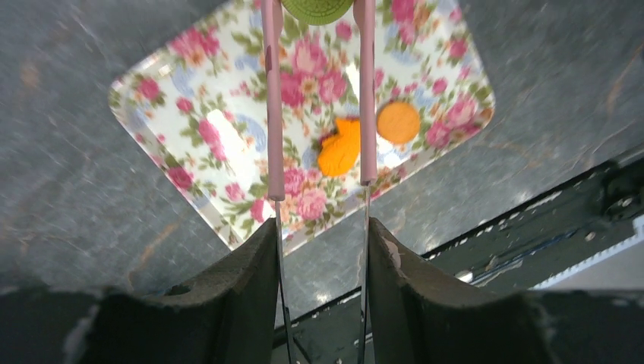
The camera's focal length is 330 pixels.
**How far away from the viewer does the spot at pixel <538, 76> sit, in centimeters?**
The depth is 33.4 cm.

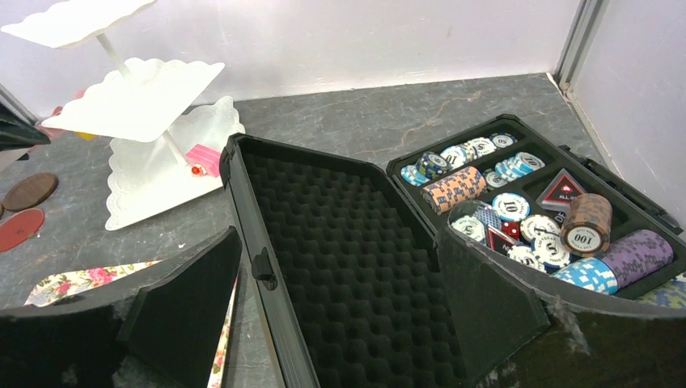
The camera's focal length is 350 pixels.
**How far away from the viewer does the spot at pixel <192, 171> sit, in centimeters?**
The depth is 57.5 cm.

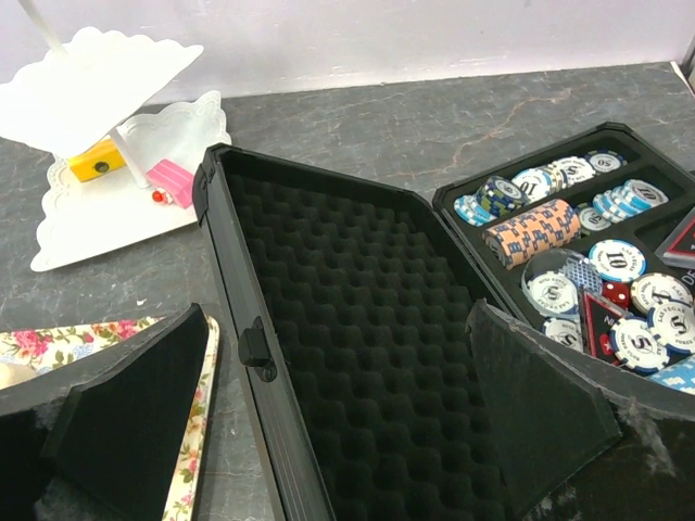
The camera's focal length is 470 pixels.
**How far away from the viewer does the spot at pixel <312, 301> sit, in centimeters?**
The depth is 28.6 cm.

